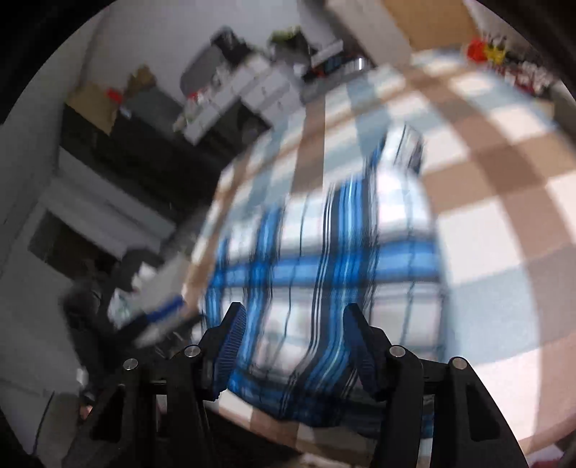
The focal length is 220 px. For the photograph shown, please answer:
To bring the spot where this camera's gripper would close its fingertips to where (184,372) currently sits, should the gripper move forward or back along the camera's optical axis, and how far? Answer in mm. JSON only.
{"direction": "back", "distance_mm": 66}

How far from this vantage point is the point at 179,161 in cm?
162.6

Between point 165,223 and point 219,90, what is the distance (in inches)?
75.07

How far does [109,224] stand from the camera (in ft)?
7.038

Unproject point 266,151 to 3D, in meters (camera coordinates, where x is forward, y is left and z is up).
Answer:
(0.518, 0.071, 0.242)

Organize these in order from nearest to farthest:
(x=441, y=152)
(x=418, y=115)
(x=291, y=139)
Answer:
(x=441, y=152), (x=418, y=115), (x=291, y=139)

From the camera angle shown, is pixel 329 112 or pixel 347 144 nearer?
pixel 347 144

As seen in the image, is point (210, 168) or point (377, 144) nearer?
point (377, 144)

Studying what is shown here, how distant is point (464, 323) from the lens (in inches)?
4.41

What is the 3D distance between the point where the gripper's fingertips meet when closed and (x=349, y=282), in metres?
0.062

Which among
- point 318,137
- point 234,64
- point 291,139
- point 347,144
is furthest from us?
point 234,64

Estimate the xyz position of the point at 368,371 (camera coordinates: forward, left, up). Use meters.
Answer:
(0.073, -0.029, -0.048)

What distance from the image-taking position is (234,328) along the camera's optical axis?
0.325ft

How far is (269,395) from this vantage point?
0.173 meters

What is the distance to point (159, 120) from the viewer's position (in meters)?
1.331

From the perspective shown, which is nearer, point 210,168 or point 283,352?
point 283,352

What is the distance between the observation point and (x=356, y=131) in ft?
1.011

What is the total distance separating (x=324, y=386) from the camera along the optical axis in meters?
0.146

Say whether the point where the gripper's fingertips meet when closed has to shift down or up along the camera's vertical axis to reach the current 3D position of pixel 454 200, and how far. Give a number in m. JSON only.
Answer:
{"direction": "up", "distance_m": 0.079}

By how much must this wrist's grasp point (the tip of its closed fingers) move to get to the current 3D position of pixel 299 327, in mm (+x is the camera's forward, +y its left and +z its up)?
(61, -4, -35)

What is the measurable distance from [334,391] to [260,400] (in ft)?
0.277

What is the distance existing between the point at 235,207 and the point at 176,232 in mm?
2448

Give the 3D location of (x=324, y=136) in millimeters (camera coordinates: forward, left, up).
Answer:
(366, -55, 203)

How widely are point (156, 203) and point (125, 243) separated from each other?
80.5cm

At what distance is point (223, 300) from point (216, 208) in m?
0.333

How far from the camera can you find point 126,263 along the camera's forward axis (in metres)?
1.163

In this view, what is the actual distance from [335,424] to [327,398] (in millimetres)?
24
